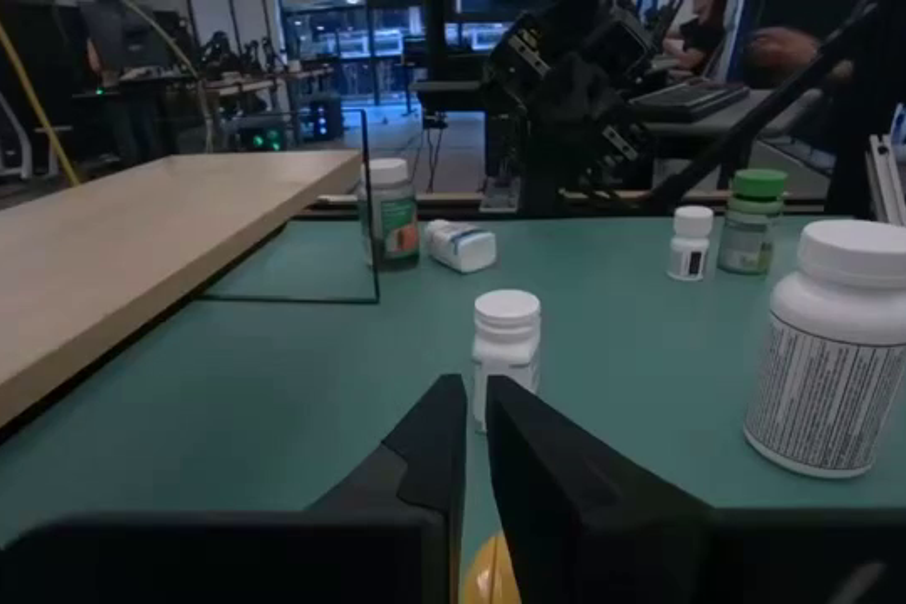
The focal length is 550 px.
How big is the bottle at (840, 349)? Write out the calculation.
True span ≈ 13.7 cm
Edges: (813, 476), (868, 221)
Apparent span = √((868 - 813)² + (476 - 221)²) = 261 px
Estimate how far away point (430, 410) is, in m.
0.088
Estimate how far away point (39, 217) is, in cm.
32.8
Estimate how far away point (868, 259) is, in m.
0.242
